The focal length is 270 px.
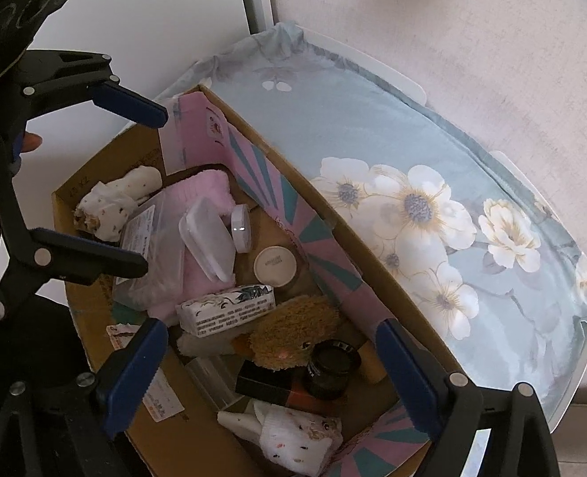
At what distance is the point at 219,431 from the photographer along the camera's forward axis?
0.14 m

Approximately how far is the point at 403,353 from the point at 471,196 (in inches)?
9.25

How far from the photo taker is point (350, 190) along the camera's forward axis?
0.25m

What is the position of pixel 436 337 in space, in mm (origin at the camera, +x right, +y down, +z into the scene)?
(68, 46, 110)

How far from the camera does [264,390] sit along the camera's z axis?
0.498 ft

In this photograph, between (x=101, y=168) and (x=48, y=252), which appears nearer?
(x=48, y=252)

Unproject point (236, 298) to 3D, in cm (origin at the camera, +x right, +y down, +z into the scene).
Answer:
(-3.4, 3.6, 15.8)

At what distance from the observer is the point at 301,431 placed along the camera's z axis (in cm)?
13.2

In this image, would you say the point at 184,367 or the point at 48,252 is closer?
the point at 48,252

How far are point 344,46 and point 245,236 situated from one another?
0.986ft

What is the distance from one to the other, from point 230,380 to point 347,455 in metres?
0.10

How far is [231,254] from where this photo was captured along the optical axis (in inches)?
7.39

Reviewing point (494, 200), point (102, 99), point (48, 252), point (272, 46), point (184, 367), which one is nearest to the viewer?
point (48, 252)

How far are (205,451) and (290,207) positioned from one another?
0.16 meters

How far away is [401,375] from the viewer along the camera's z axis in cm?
8.2

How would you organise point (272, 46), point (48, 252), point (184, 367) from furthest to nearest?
point (272, 46)
point (184, 367)
point (48, 252)

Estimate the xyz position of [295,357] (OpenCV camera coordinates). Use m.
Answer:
(0.002, 0.072, 0.154)

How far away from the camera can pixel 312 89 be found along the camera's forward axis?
31.3 centimetres

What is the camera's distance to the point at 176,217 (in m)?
0.18

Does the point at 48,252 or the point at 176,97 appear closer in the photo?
the point at 48,252

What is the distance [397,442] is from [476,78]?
0.33 metres

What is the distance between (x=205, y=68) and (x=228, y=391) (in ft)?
1.32

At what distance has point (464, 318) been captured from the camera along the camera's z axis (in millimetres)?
196
